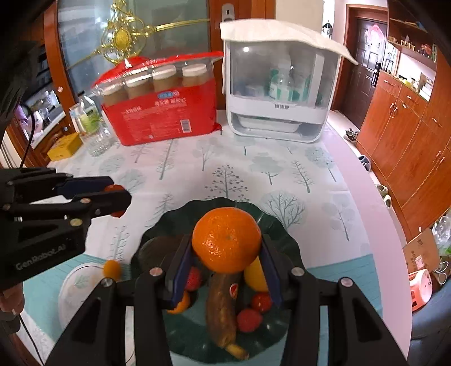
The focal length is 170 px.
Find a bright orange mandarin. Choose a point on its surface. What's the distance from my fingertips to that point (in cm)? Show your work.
Where the fingertips would meet: at (227, 241), depth: about 12.9 cm
Bright orange mandarin: at (226, 235), depth: about 10.2 cm
Ahead = object depth - fingertip depth = 10.2 - 12.9 = -2.7 cm
Right of the fingertips: about -0.1 cm
Down from the fingertips: about -1.1 cm
Straight-line distance = sqrt(ahead^2 + right^2 + down^2) = sqrt((-2.7)^2 + (-0.1)^2 + (-1.1)^2) = 2.9 cm
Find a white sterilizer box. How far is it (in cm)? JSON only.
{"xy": [279, 73], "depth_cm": 29.4}
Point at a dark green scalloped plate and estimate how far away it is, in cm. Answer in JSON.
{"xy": [188, 339], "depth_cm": 15.4}
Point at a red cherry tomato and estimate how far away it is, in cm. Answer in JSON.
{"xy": [260, 303], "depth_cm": 17.5}
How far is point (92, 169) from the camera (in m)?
0.38
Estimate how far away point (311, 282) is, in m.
0.07
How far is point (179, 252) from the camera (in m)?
0.10
